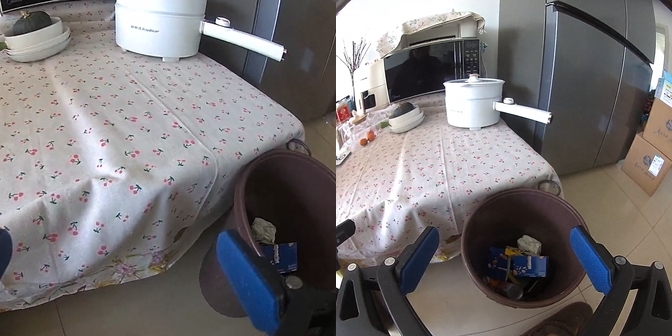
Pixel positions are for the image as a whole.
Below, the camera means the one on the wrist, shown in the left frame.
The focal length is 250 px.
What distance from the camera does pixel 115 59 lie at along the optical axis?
507mm

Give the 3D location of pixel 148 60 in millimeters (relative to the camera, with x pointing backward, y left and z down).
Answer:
(-526, 37, -245)

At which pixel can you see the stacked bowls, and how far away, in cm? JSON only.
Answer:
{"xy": [40, 43], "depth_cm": 44.6}

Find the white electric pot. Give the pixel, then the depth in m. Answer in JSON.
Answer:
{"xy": [160, 18], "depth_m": 0.454}

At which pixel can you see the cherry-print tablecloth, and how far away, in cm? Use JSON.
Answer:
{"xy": [85, 134], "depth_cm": 32.4}

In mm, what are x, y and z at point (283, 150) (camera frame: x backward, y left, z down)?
(-401, -208, -28)

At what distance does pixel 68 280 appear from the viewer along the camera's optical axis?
26.7 cm

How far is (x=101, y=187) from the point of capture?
0.843ft

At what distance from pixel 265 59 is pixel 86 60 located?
45.6 cm

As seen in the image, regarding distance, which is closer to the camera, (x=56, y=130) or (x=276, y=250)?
(x=56, y=130)

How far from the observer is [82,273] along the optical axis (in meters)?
0.270

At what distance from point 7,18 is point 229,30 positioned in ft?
1.904

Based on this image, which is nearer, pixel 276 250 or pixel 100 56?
pixel 276 250

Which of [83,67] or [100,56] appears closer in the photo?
[83,67]

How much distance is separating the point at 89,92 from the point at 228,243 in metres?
0.367

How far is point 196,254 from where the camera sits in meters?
0.561

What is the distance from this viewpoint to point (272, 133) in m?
0.380

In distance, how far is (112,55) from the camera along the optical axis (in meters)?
0.524

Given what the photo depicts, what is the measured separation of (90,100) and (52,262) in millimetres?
252

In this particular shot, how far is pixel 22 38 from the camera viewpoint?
0.420 m
